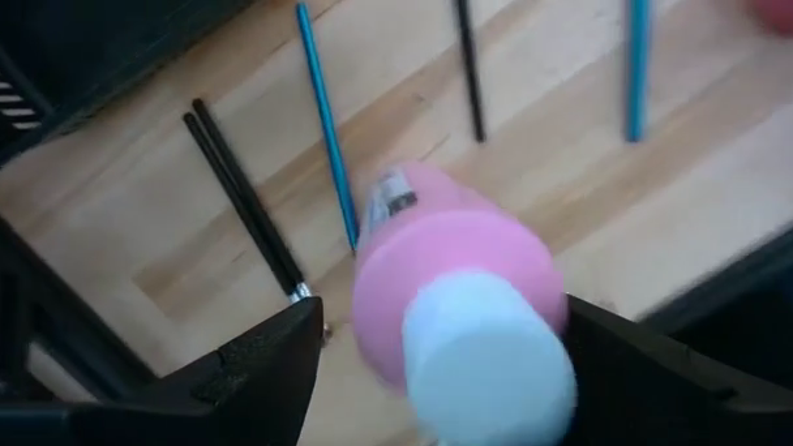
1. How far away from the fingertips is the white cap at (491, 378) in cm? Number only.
4.3
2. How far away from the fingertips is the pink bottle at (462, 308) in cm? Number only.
4.1
